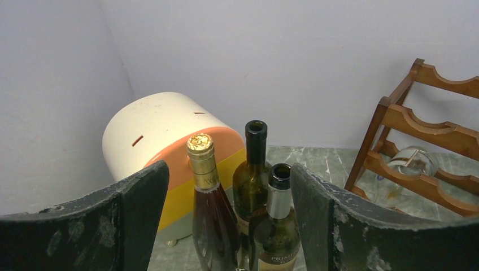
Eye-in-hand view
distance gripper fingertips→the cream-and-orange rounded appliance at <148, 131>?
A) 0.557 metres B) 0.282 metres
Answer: B
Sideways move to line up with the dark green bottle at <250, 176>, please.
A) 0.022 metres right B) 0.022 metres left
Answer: A
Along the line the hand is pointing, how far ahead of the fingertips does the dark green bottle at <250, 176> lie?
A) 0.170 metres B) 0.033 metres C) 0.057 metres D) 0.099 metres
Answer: D
